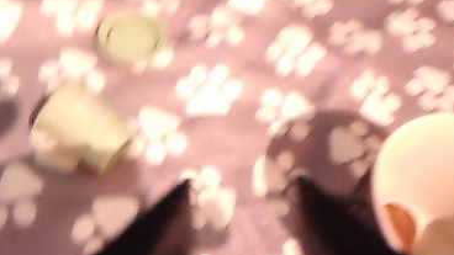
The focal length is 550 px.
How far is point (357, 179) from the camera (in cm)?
28.4
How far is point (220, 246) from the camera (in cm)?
25.3
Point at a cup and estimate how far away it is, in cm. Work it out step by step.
Pixel: (77, 128)
Edge pixels: (43, 105), (112, 163)
Size in pixels = sqrt((112 - 43)^2 + (163 - 105)^2) = 90 px
Real size: about 4.0 cm
Distance from the camera = focal length * real size / size in pixels = 550 * 4.0 / 90 = 24.4 cm
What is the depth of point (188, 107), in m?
0.293
